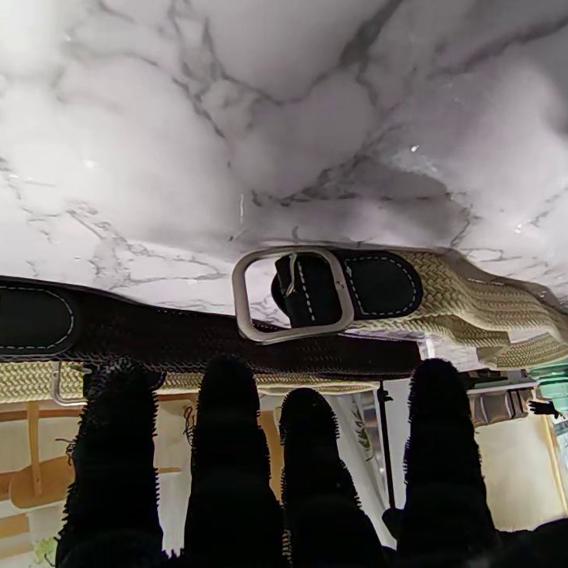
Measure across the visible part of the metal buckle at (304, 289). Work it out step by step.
Physical size ≈ 4.4 cm
Edges: (234, 302), (345, 283)
Size in pixels = √((345 - 234)² + (302 - 283)²) = 113 px
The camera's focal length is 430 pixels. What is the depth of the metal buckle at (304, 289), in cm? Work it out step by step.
Depth = focal length · physical size / size in pixels = 430 · 4.4 / 113 = 16.7 cm
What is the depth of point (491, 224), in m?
0.179
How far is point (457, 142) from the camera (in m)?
0.121
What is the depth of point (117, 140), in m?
0.105
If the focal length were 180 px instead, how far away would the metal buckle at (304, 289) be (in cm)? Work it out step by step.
Depth = focal length · physical size / size in pixels = 180 · 4.4 / 113 = 7.0 cm
